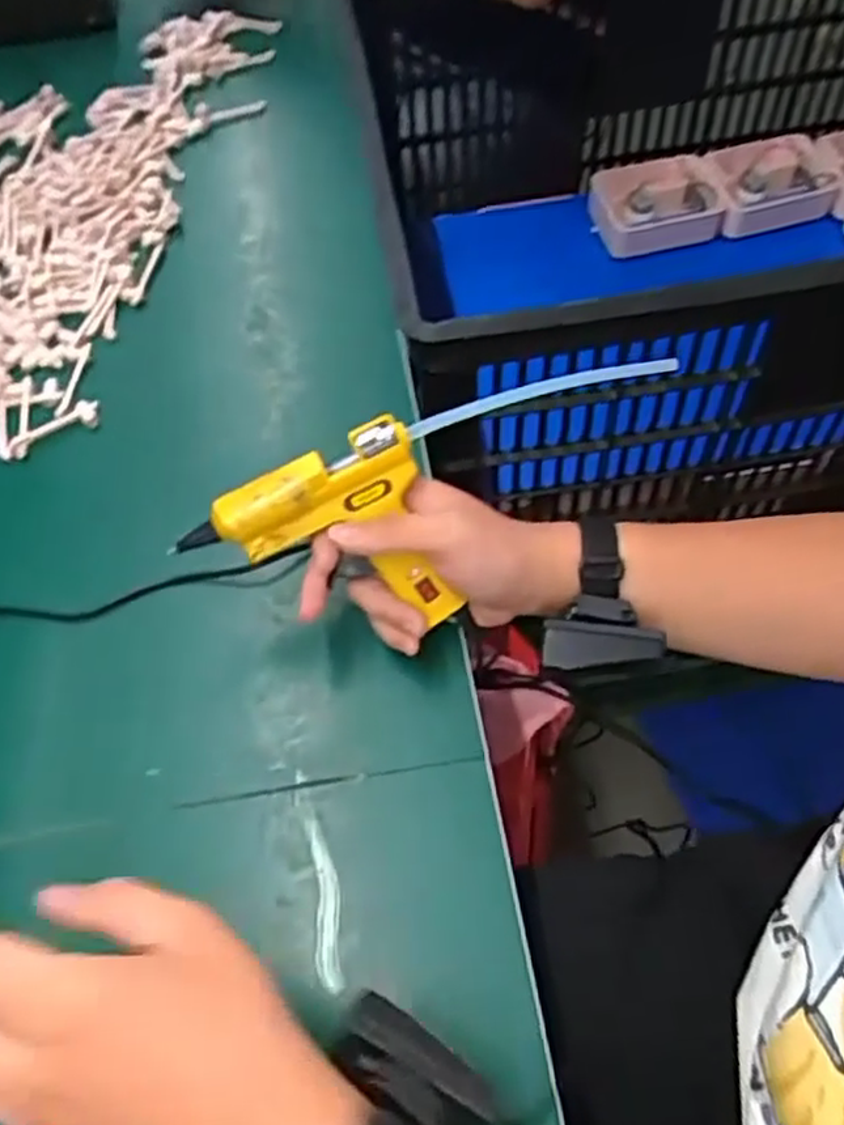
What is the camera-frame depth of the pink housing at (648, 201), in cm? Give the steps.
Edges: (591, 220), (723, 193)
Actual size across the line of sight: about 15.0 cm
Size in pixels = sqrt((723 - 591)^2 + (220 - 193)^2) = 135 px
Focal length: about 880 px
Depth = focal length * actual size / size in pixels = 880 * 15.0 / 135 = 97.8 cm
